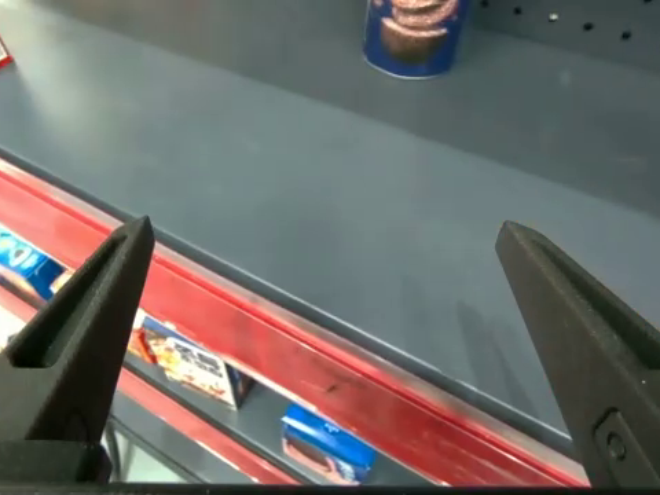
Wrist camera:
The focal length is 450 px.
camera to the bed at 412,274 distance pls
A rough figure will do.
I can't spot any bed.
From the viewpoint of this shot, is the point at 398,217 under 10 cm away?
nope
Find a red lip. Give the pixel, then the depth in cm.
312,359, 20 cm
